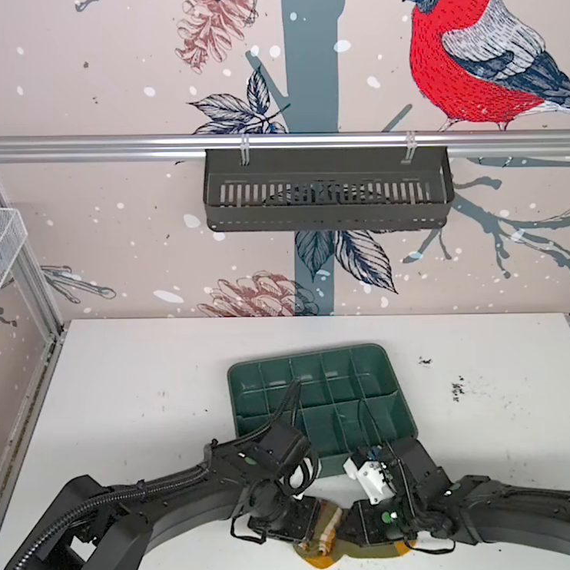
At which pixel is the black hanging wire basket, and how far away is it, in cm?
(243, 190), 95.2 cm
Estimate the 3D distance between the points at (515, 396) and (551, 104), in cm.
52.2
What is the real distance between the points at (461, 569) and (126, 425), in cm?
64.4
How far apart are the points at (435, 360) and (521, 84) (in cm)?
51.8
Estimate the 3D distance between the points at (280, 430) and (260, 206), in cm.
50.4
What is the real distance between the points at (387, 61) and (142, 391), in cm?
72.8
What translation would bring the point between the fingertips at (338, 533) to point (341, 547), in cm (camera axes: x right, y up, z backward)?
0.3, -1.7, 1.6
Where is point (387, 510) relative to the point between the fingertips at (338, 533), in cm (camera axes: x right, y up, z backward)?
6.1, 6.2, 10.1
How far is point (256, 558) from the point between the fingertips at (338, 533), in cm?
13.6
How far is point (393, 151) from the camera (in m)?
0.94
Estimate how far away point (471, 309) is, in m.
1.25
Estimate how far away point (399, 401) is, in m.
1.01
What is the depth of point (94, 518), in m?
0.52
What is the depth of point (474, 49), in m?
0.86
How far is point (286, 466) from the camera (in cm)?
74.9
